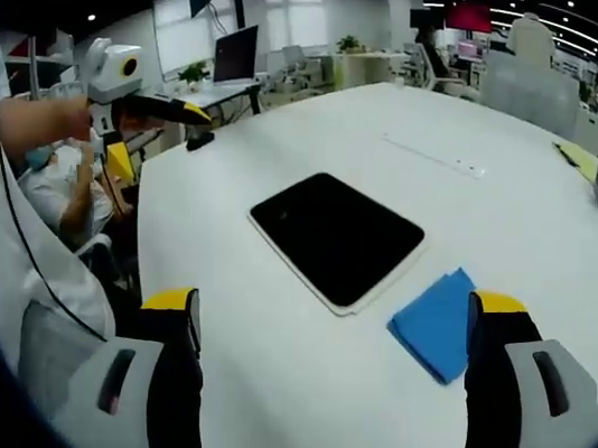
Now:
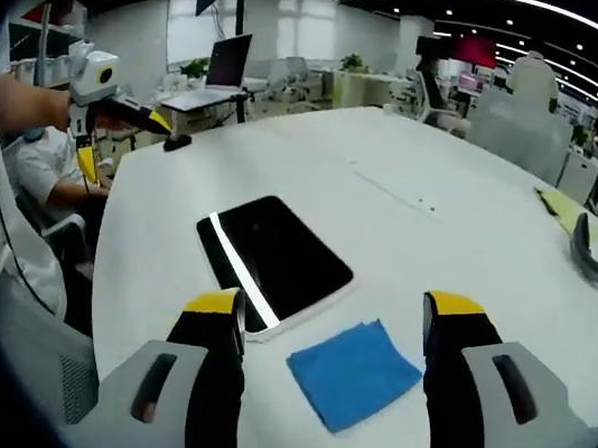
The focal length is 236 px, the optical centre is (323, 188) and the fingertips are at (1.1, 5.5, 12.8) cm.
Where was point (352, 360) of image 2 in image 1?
[447, 310]
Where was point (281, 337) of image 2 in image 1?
[373, 305]
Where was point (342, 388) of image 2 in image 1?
[444, 338]
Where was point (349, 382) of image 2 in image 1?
[449, 331]
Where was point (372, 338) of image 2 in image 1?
[458, 285]
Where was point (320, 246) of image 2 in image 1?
[386, 212]
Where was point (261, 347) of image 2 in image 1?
[355, 319]
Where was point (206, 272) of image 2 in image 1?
[274, 256]
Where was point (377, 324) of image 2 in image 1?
[460, 272]
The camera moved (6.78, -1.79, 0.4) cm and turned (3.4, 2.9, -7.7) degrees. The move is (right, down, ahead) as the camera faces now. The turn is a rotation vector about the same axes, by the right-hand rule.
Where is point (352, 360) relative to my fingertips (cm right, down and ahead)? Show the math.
Same point in image 1: (447, 310)
Lens distortion: too large to triangulate
Depth ≈ 18.5 cm
Right of the camera ≈ 2.8 cm
Down from the camera ≈ 16.9 cm
Offset = (right, down, depth) - fingertips = (2.8, 16.9, 18.5) - (1.1, 5.5, 12.8) = (1.7, 11.4, 5.7) cm
Between the fingers? no
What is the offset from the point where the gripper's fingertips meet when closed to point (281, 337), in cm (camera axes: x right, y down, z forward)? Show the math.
Same point in image 1: (373, 305)
Lens distortion: too large to triangulate
Depth ≈ 21.3 cm
Right of the camera ≈ -4.5 cm
Down from the camera ≈ 16.0 cm
Offset = (right, down, depth) - fingertips = (-4.5, 16.0, 21.3) - (1.1, 5.5, 12.8) = (-5.6, 10.5, 8.5) cm
Between the fingers? no
